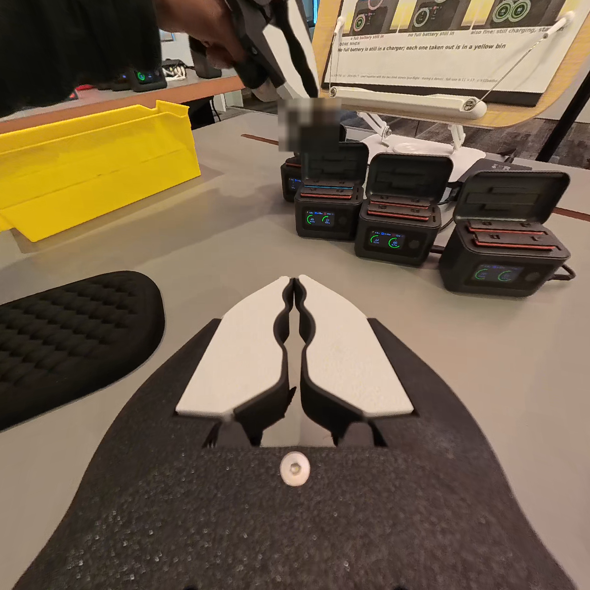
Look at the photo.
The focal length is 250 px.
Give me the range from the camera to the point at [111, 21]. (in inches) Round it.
8 in
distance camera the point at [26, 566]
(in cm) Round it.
13 cm
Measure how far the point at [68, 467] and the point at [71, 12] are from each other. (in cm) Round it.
33 cm
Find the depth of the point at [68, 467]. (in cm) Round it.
16 cm
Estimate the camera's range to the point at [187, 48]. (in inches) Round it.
130 in
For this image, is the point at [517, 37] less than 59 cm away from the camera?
yep
